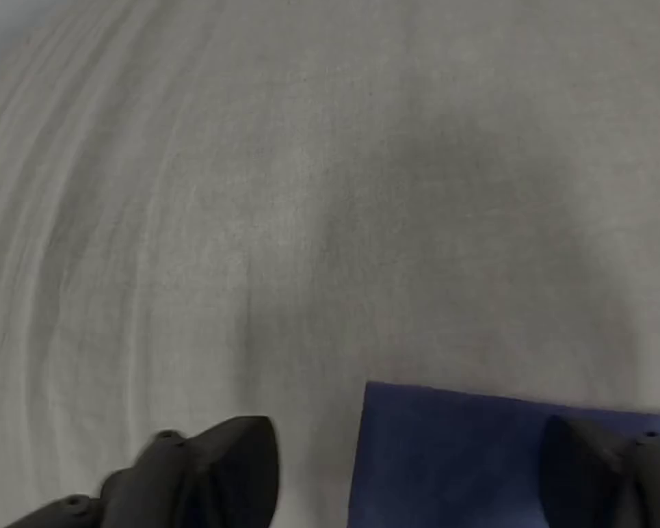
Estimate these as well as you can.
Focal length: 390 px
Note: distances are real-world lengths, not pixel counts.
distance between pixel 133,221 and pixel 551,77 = 0.22 meters.
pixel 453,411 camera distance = 0.11 meters.
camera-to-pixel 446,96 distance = 0.16 meters.
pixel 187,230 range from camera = 0.17 meters.
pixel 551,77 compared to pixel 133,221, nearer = Pixel 551,77.
